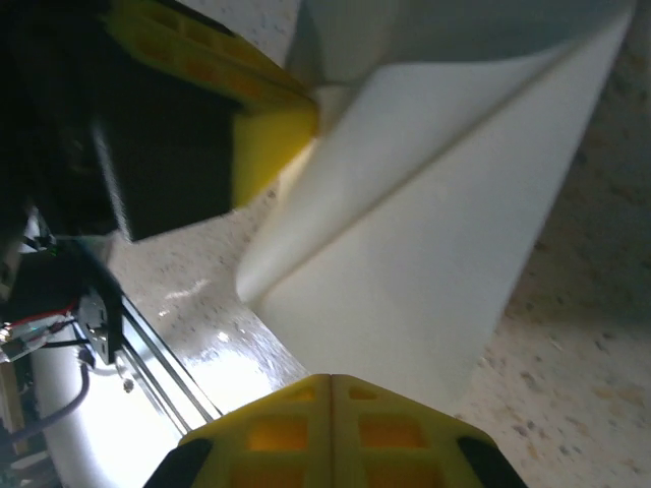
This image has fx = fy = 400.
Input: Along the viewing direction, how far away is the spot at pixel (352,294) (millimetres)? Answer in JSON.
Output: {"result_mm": 139}
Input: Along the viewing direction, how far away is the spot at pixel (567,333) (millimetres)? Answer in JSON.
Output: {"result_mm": 93}
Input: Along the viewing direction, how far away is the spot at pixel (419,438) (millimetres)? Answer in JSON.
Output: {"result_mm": 67}
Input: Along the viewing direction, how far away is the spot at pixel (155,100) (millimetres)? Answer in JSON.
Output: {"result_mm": 89}
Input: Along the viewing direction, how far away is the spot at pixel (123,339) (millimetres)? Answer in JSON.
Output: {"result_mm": 323}
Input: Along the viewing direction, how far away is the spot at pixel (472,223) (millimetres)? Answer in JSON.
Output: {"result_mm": 104}
